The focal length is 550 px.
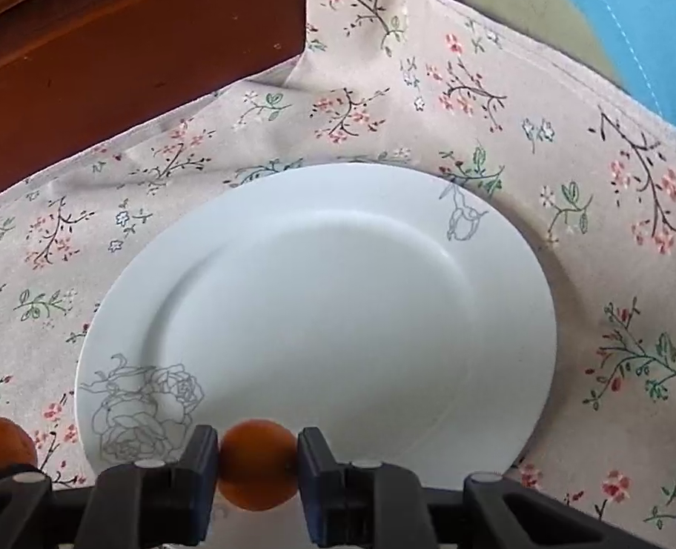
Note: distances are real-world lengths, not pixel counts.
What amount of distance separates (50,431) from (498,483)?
217mm

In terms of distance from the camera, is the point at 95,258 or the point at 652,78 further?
the point at 95,258

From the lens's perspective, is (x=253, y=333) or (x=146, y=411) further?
(x=253, y=333)

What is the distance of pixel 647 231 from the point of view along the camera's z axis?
0.589 ft

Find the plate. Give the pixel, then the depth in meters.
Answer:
[335,294], 0.245 meters

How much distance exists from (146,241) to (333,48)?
17.7 centimetres

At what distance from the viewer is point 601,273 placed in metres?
0.208

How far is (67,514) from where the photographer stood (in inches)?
3.13

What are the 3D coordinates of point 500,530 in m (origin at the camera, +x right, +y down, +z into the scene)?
(0.025, 0.036, 0.072)

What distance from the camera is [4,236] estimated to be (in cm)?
32.4

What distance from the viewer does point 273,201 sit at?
11.31 inches

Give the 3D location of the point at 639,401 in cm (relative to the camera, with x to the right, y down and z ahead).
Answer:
(11.8, 4.6, 18.6)

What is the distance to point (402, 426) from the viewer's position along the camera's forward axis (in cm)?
19.9

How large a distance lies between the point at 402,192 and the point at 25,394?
21.7cm

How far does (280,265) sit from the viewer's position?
0.861 ft

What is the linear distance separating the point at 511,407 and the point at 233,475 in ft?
0.363

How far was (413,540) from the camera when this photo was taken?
2.82 inches

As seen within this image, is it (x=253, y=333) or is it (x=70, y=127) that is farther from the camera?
(x=70, y=127)
